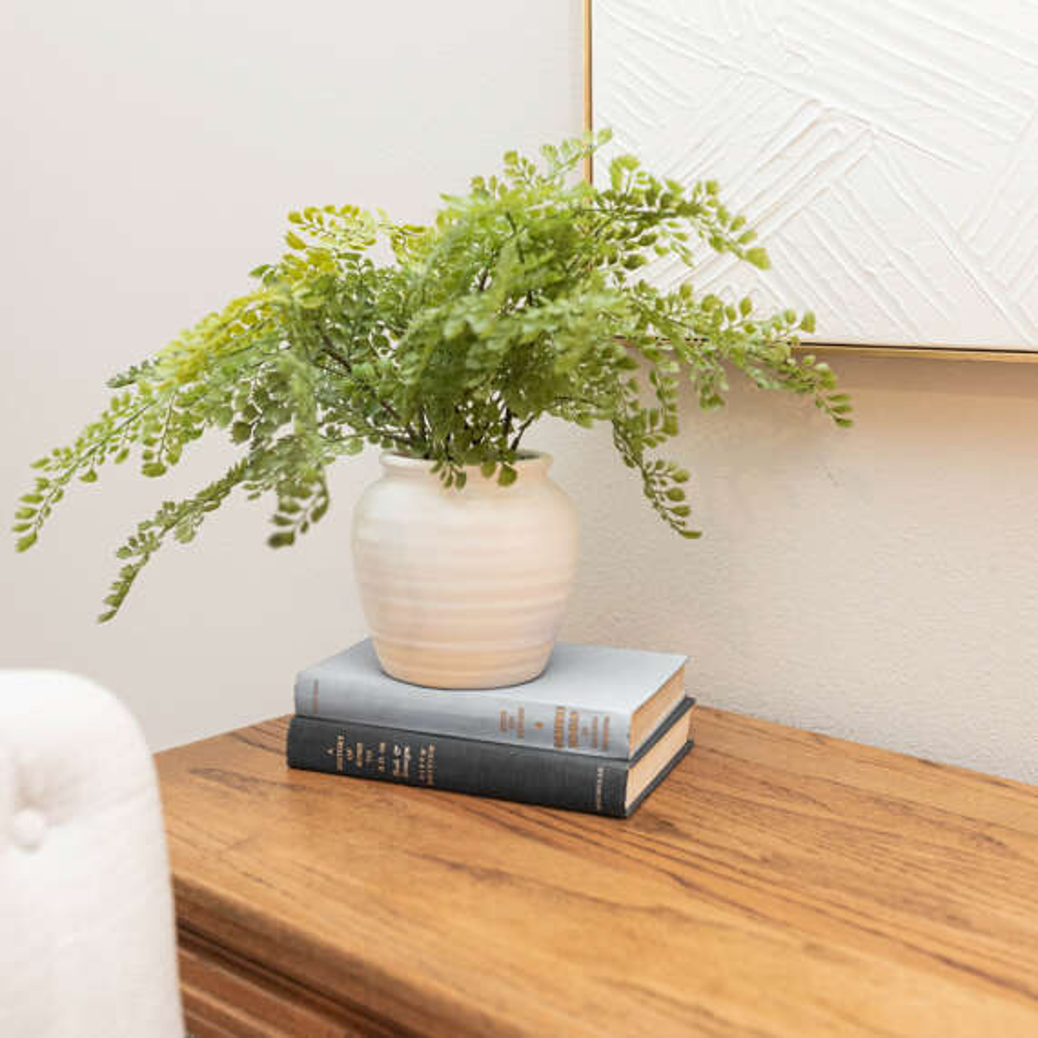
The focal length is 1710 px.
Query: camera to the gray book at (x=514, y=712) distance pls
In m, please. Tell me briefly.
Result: Estimated at 1.00 meters.
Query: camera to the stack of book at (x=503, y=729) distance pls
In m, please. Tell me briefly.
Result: Estimated at 1.00 meters.
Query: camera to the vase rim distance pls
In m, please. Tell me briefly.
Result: Estimated at 1.01 meters.
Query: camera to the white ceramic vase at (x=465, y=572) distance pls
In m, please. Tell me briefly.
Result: Estimated at 1.00 meters.
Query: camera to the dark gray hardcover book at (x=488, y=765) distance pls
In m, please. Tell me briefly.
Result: Estimated at 1.00 meters.
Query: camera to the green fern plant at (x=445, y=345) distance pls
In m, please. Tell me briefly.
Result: Estimated at 0.98 meters.
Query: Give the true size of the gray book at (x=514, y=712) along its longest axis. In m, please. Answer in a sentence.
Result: It comes to about 0.23 meters.
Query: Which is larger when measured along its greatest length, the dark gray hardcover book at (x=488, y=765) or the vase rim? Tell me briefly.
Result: The dark gray hardcover book, in real size.
